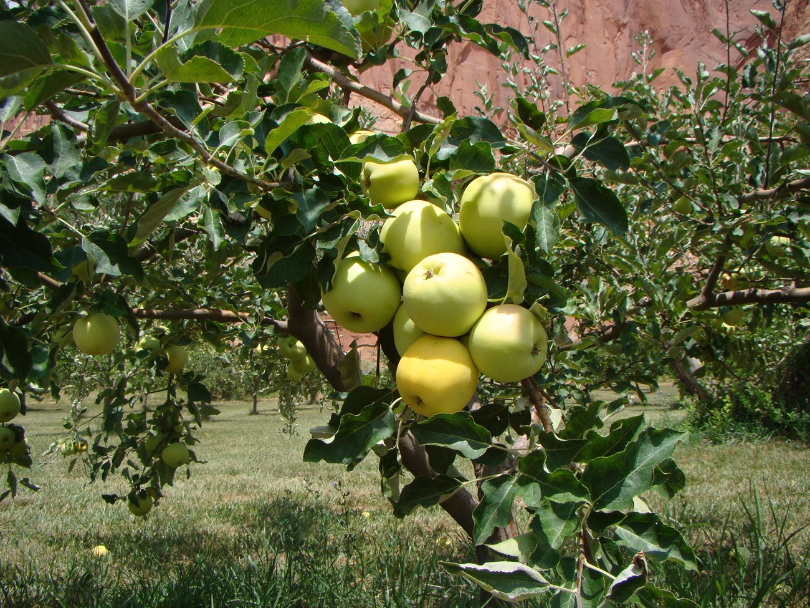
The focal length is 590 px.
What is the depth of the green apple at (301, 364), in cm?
286.0
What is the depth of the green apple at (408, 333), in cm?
94.0
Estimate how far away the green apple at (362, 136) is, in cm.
106.9
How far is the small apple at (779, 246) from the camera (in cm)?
235.4
